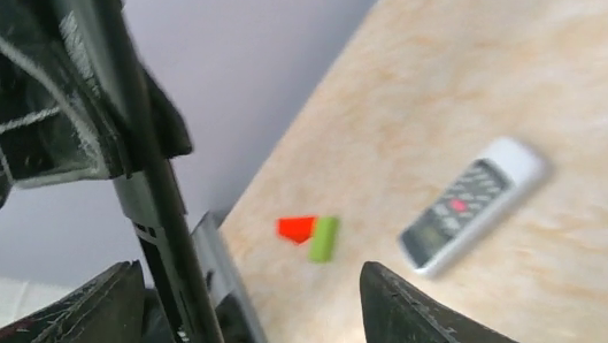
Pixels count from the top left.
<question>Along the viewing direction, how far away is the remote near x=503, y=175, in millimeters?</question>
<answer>Around 393 millimeters.</answer>
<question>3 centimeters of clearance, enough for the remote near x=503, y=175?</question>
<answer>No.</answer>
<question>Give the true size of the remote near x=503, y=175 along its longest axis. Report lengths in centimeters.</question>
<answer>Around 13.3 centimeters.</answer>
